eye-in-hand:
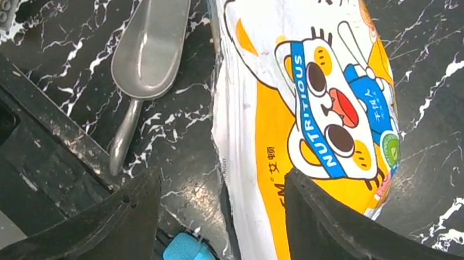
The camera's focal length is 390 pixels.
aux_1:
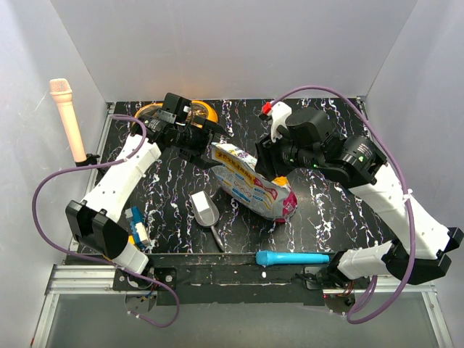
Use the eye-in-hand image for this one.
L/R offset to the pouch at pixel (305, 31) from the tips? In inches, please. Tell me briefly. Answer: Roughly 2 inches right.
